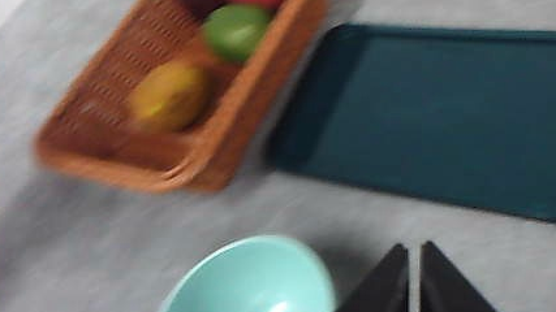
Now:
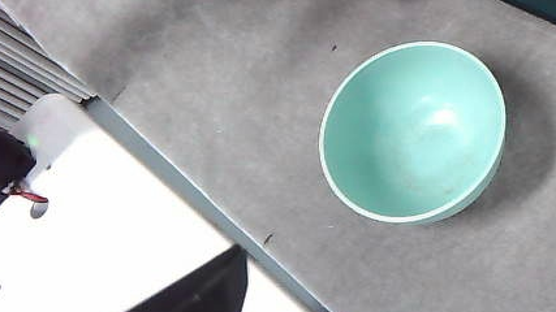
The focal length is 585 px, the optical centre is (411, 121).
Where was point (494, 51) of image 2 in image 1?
[323, 230]
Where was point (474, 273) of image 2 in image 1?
out of view
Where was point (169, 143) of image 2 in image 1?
out of view
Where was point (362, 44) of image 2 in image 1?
[195, 257]
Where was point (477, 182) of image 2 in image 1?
out of view
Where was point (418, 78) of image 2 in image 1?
[248, 278]
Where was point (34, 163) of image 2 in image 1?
out of view
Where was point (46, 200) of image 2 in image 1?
out of view
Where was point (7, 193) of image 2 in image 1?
out of view
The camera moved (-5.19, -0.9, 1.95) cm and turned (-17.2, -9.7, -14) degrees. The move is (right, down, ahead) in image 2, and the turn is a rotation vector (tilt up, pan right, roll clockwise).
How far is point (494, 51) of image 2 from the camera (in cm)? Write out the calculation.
Match in image 1: (323, 230)
Lens distortion: small
With the camera's turn undone = (323, 230) rotated by (17.2, 9.7, 14) degrees = (421, 42)
Shift in x = 421 - 494 = -73 px
Pixels from centre = 421 - 411 = 10 px
Depth = (focal length * move right - pixels from centre * move ahead) / shift = (585 * (-5.19) - 10 * 1.95) / (-73) = (-3036.15 - 19.5) / (-73) = -3055.65 / (-73) = 41.9 cm
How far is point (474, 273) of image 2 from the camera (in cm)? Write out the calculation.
Match in image 1: out of view, so can't triangulate
Depth ~ 36.4 cm
